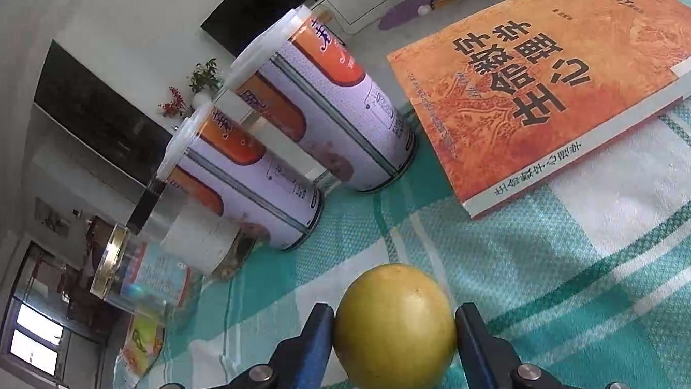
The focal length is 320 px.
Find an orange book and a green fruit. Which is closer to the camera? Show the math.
Orange book: at (536, 80), depth: about 14.1 cm
Green fruit: at (395, 335), depth: about 9.3 cm
Comparison: 9.3 < 14.1
Closer: green fruit
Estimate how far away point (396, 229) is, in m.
0.188
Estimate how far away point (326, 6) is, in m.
1.837
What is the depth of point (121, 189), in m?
3.151
